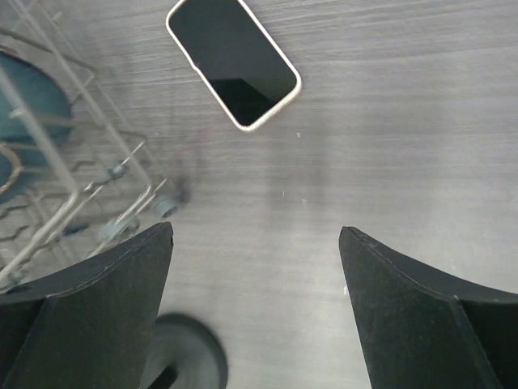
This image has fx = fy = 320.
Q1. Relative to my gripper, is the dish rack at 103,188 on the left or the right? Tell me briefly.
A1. Left.

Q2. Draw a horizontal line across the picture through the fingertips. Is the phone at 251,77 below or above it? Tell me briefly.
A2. In the picture, the phone at 251,77 is above the fingertips.

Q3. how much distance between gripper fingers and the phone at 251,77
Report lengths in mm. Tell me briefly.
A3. Something like 203 mm.

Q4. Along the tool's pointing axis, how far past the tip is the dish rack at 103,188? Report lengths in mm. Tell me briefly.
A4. About 153 mm along the axis.

